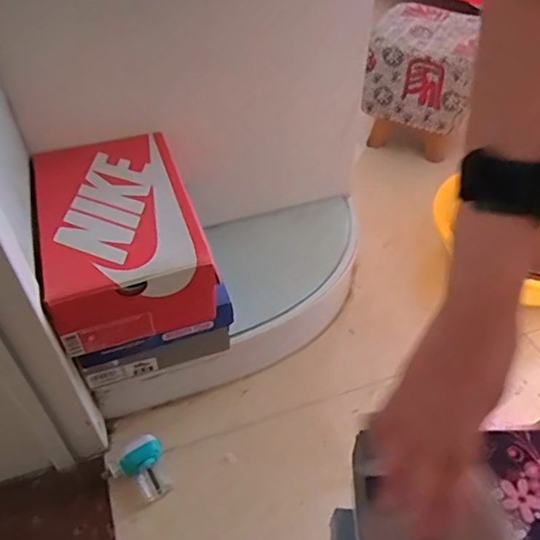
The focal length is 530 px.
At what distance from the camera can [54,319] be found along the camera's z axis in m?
0.65

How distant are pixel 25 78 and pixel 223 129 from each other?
0.39 metres

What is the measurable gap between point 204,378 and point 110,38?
554mm

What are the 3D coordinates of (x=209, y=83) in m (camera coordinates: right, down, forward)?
(-0.091, -0.281, 0.805)

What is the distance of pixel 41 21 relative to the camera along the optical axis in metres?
0.49

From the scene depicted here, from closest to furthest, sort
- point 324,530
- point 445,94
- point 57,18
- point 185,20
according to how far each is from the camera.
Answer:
point 57,18
point 185,20
point 324,530
point 445,94

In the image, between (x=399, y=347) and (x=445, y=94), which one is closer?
(x=399, y=347)

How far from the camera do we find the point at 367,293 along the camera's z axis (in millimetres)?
1065

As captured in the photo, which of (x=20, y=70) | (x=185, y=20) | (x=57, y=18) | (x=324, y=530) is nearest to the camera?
(x=57, y=18)

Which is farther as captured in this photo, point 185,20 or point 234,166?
point 234,166

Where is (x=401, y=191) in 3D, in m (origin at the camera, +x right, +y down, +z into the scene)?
(0.347, -0.209, 1.413)

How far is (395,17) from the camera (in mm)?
1330

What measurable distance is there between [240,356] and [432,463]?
0.62m

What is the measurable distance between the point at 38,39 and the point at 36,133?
0.24 m

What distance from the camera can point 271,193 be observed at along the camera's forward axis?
109.8cm

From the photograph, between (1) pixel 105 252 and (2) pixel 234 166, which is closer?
(1) pixel 105 252

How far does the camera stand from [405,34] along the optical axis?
126.5 centimetres

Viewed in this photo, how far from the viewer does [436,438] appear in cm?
34.5

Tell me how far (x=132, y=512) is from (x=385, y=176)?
39.96 inches

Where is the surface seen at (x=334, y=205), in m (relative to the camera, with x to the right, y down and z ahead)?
(0.135, -0.135, 1.118)

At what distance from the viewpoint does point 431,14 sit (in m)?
1.33

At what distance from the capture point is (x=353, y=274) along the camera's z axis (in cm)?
109.9

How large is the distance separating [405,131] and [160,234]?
3.027ft
